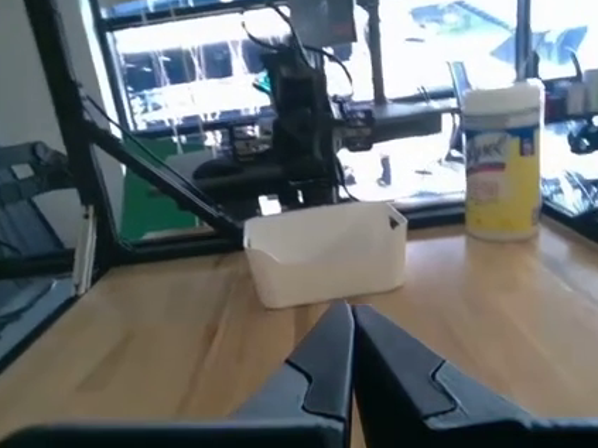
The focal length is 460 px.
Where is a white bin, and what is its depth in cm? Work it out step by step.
Pixel: (324, 272)
Edges: (250, 265), (407, 240)
Size in pixels = √((407 - 250)² + (265 - 240)²) = 159 px
True size ≈ 18.5 cm
Distance = focal length · true size / size in pixels = 460 · 18.5 / 159 = 53.5 cm
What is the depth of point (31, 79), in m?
3.011
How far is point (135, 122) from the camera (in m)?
3.704
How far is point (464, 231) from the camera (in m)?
0.729
